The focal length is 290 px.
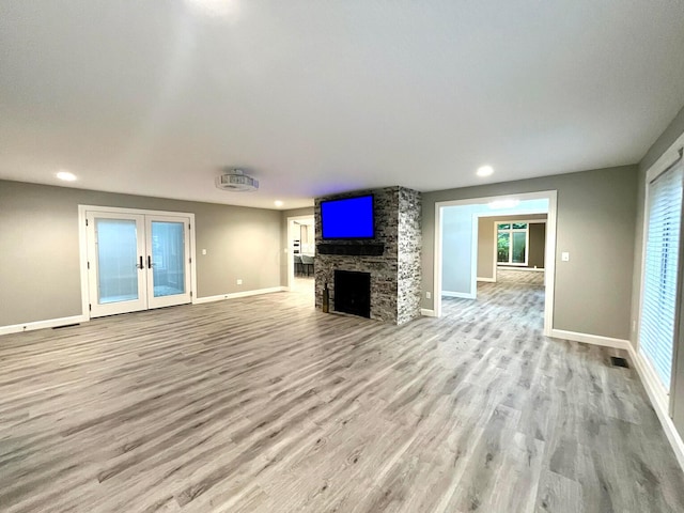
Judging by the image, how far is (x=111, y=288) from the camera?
19.5ft

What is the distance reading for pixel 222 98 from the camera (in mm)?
2086

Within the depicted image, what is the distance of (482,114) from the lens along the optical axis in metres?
2.35

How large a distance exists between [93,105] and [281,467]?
2880mm

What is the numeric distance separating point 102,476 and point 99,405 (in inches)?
41.8

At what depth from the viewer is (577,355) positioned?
3.81 m

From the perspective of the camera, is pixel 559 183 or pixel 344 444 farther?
pixel 559 183

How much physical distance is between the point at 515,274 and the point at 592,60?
12256 millimetres

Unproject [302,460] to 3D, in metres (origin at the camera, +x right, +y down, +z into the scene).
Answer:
(-0.26, 1.38, 1.99)

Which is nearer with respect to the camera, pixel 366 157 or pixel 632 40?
pixel 632 40

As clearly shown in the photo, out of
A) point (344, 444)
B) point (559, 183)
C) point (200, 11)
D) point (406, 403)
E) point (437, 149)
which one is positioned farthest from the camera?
point (559, 183)

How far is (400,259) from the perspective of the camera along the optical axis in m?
5.27

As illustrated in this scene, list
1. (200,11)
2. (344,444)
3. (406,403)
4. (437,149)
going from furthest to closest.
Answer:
(437,149) → (406,403) → (344,444) → (200,11)

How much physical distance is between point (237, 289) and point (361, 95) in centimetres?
685

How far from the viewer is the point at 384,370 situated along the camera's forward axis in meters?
3.39

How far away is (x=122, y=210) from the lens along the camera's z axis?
19.4ft

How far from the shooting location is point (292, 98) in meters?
2.09

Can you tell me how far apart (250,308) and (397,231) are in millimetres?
3702

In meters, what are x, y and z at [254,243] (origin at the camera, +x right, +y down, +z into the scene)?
(-2.42, -0.37, 8.20)

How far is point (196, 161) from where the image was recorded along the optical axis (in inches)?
145

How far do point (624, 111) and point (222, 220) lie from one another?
7.38 m

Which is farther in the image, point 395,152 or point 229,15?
point 395,152

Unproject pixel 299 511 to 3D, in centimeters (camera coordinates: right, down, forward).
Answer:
(-23, 139, 161)
